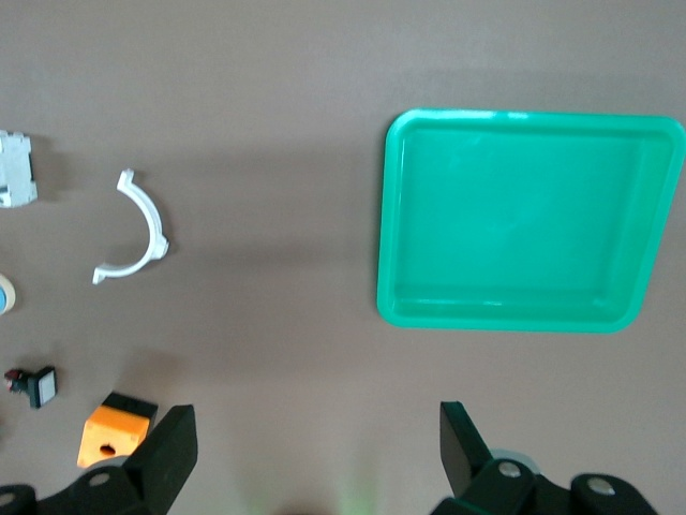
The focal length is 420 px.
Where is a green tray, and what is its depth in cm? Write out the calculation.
Position in the image: (524, 215)
Endpoints: (381, 217), (665, 225)
Span in pixels = √((665 - 381)² + (225 - 217)²) = 284 px
True span ≈ 33.0 cm
Depth = focal length · true span / span in pixels = 420 · 33.0 / 284 = 48.8 cm
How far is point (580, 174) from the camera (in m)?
0.486
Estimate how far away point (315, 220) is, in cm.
51.1
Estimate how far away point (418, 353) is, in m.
0.569
